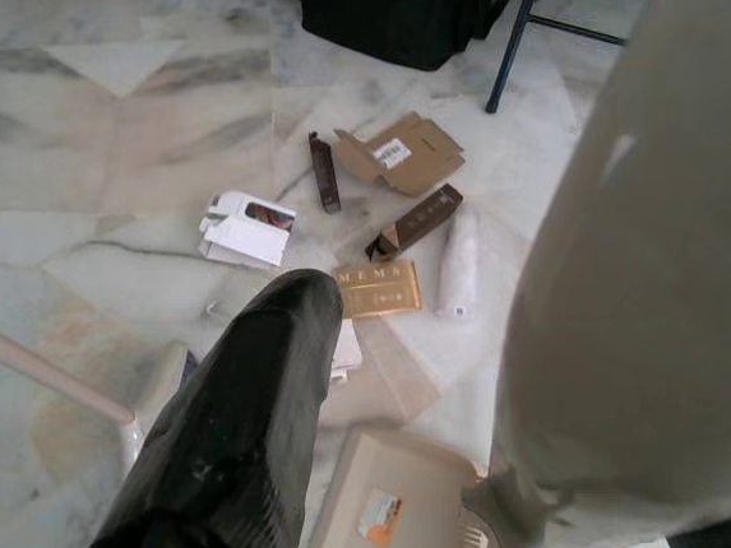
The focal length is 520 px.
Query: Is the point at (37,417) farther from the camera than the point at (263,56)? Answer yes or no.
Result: no
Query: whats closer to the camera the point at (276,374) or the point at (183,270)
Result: It looks like the point at (276,374) is nearer.
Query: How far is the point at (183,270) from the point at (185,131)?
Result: Roughly 29.0 cm.
